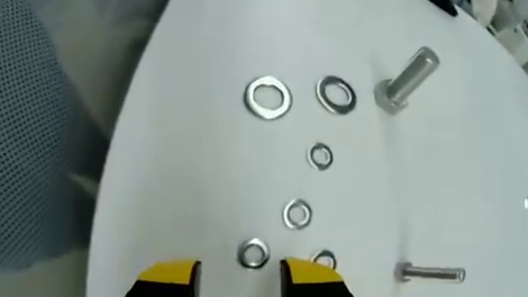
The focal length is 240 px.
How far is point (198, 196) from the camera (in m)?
0.146
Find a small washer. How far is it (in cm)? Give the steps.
Pixel: (253, 253)
Edges: (237, 254), (269, 254)
Apparent size = 269 - 237 = 32 px
Actual size ≈ 1.9 cm
Distance = focal length × actual size / apparent size = 240 × 1.9 / 32 = 14.2 cm
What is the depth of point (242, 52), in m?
0.184
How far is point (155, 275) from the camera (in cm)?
8.4
